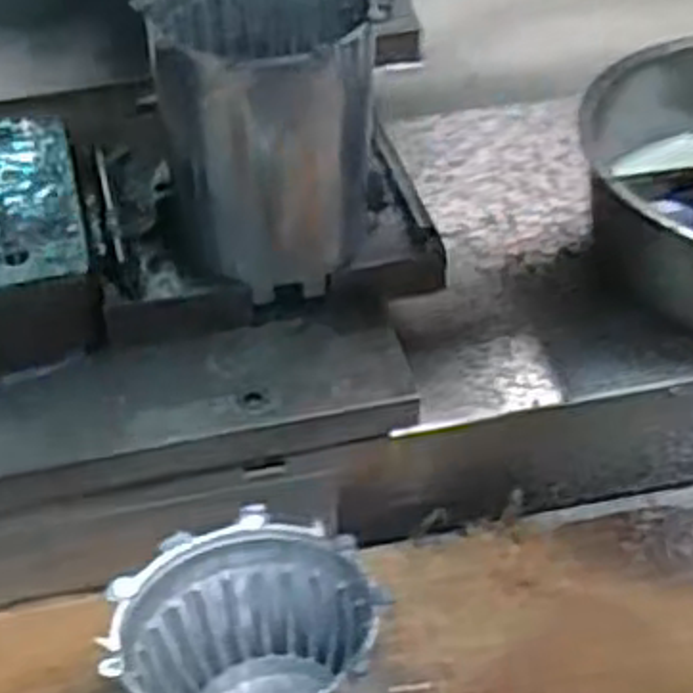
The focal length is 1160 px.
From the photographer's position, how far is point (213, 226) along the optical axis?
0.499m

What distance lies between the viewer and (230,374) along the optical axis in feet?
1.643

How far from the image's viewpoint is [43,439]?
0.479 meters

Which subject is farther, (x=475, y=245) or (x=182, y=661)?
(x=475, y=245)

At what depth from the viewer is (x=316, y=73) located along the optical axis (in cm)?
43.9

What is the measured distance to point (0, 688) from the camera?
1.643ft

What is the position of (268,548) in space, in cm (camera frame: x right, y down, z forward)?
(-2.9, 7.7, 43.4)

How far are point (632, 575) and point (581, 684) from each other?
6.8 centimetres

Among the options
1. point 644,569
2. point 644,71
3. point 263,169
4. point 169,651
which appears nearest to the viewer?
point 169,651

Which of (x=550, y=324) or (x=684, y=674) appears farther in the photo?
(x=550, y=324)

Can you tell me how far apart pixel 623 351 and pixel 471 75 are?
508 mm

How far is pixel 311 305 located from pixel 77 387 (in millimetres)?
110

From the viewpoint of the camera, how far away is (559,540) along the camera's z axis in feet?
1.830

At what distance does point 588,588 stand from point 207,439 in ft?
0.633

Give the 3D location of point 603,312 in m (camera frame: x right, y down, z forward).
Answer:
(0.131, -0.017, 0.600)

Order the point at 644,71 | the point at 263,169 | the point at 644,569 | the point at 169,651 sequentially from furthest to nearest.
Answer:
the point at 644,71
the point at 644,569
the point at 263,169
the point at 169,651

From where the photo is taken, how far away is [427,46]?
3.503 feet

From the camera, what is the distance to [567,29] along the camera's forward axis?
1054mm

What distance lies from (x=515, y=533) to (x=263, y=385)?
0.149 meters

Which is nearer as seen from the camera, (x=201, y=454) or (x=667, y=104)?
(x=201, y=454)

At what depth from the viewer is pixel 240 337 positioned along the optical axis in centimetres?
51.2

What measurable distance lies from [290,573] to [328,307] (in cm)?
13.9

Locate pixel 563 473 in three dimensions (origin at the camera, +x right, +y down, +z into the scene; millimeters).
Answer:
(110, 65, 591)
